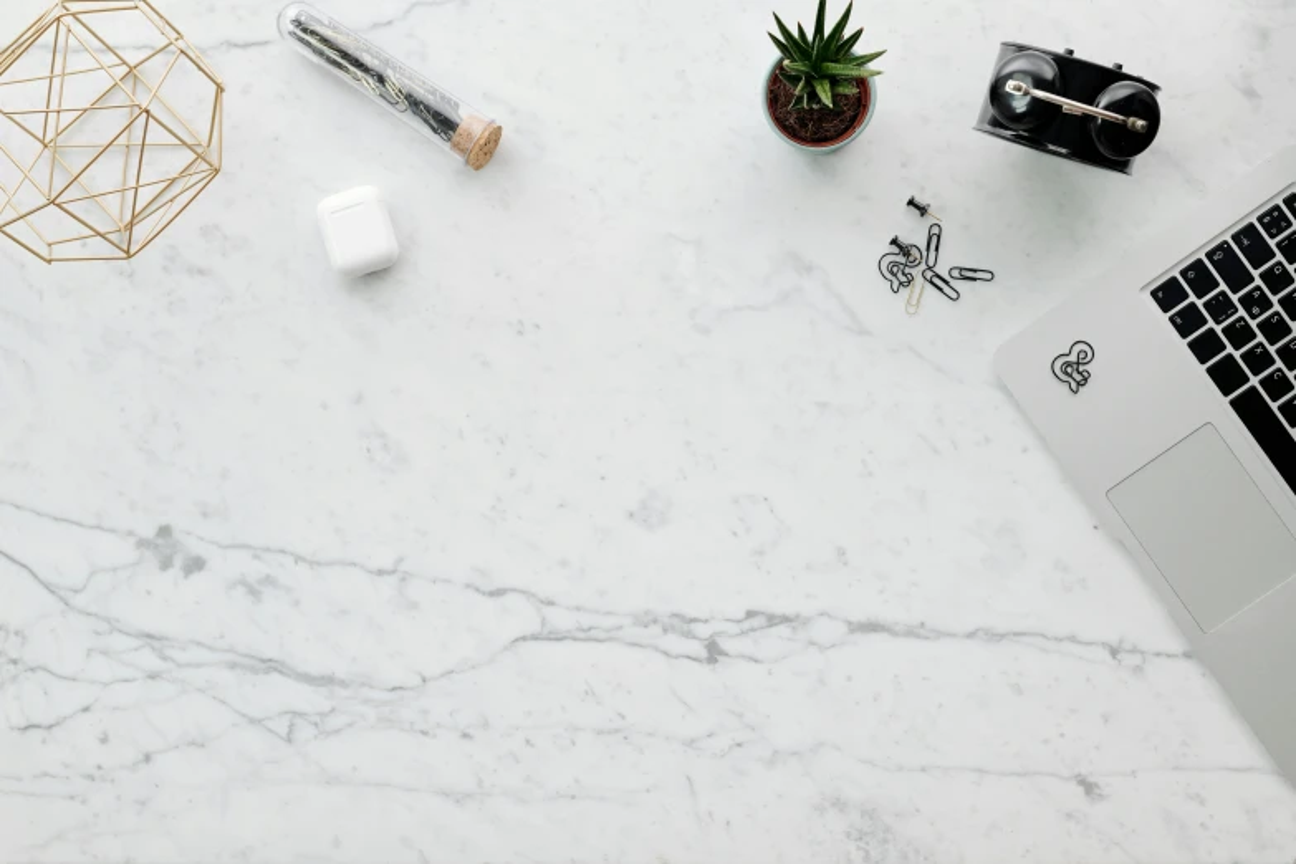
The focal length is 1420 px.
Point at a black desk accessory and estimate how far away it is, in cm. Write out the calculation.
Position in the image: (1070, 106)
Edge pixels: (988, 86), (1157, 129)
Size in the image = √((1157 − 988)² + (129 − 86)²) = 174 px
Physical size ≈ 9.8 cm
Depth = focal length × physical size / size in the image = 1420 × 9.8 / 174 = 80.0 cm
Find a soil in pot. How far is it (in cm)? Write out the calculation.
Position in the image: (816, 118)
Edge pixels: (770, 108), (863, 120)
Size in the image = √((863 − 770)² + (120 − 108)²) = 94 px
Physical size ≈ 5.5 cm
Depth = focal length × physical size / size in the image = 1420 × 5.5 / 94 = 83.1 cm
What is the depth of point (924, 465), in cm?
87.6
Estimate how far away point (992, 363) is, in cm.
86.8
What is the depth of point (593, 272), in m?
0.878
